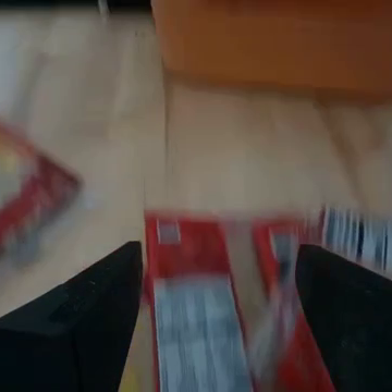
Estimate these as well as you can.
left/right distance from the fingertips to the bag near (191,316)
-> 11 millimeters to the left
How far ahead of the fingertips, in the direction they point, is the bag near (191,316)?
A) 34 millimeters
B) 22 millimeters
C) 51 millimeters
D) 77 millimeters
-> A
